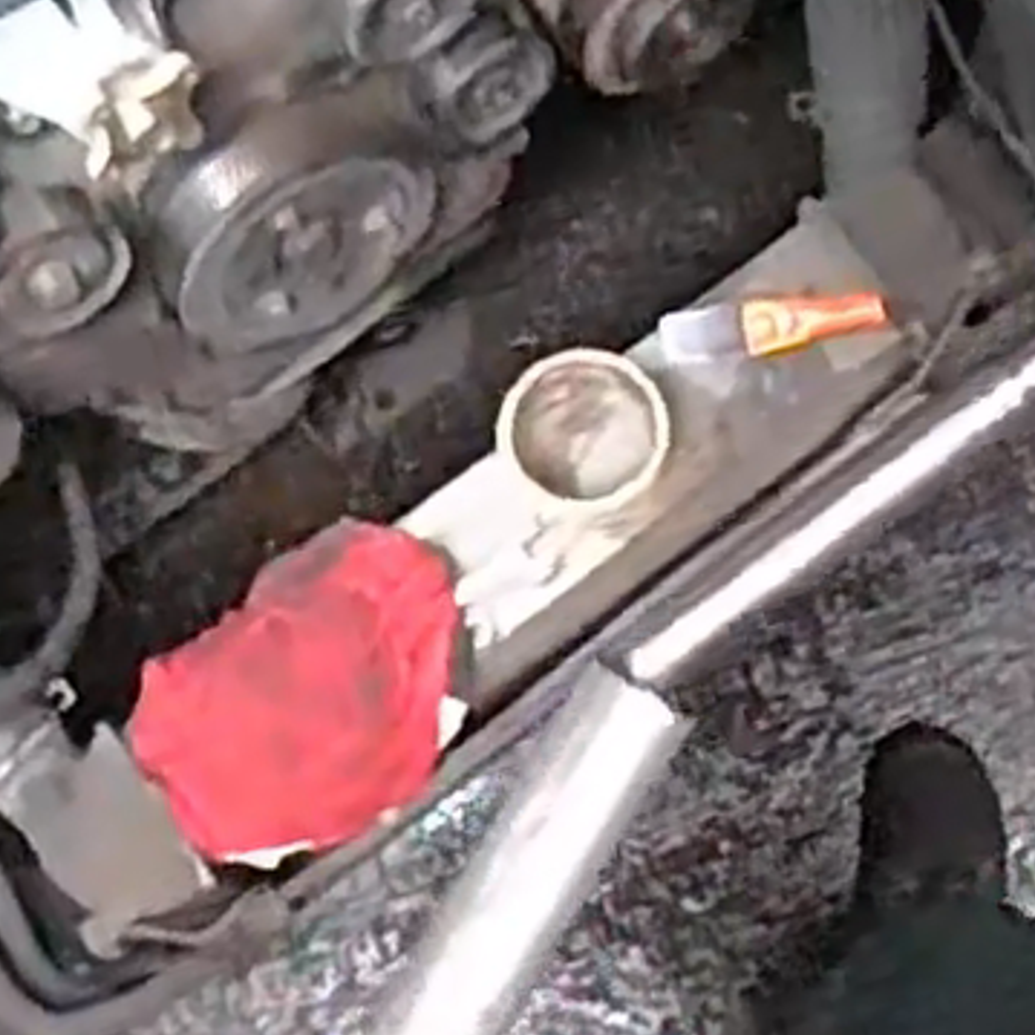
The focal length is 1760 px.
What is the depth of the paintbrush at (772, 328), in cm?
99.2
